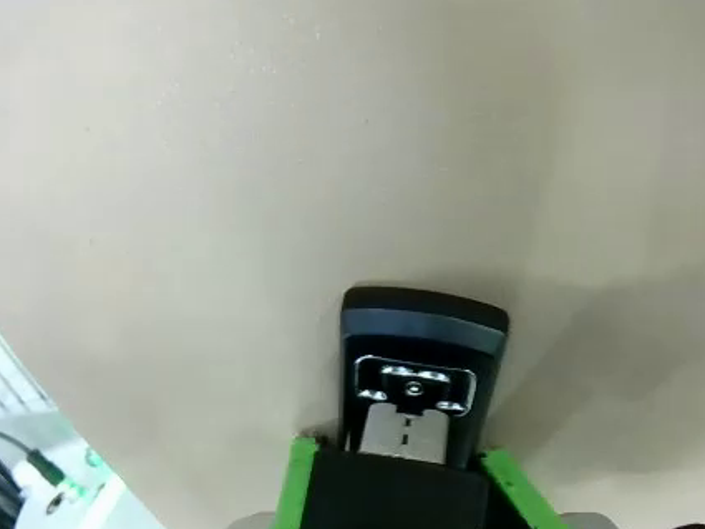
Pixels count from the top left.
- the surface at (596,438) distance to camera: 12.8 cm.
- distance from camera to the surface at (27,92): 10.6 cm.
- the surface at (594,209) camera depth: 9.8 cm.
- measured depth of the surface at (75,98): 10.6 cm.
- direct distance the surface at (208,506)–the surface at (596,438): 11.9 cm.
